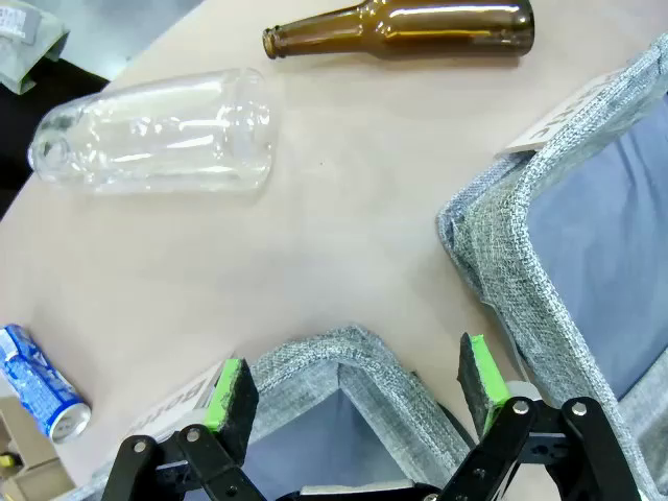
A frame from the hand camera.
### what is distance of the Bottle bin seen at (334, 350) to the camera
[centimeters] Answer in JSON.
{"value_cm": 17.9}

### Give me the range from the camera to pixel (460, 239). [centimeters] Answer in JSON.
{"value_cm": 22.4}

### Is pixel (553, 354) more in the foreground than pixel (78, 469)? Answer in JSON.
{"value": true}

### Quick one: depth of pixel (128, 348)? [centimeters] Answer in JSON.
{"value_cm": 28.1}

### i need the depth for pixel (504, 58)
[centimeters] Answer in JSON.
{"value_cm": 25.0}

